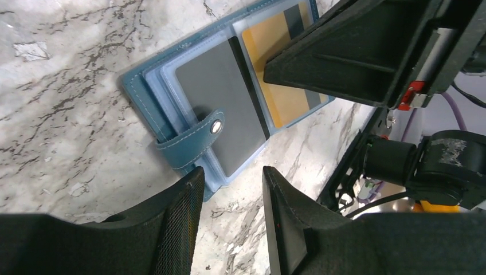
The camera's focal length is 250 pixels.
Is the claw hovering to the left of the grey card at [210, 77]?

no

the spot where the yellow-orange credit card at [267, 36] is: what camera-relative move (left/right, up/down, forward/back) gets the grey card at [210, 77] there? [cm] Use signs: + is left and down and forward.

-3.8, -3.5, 2.2

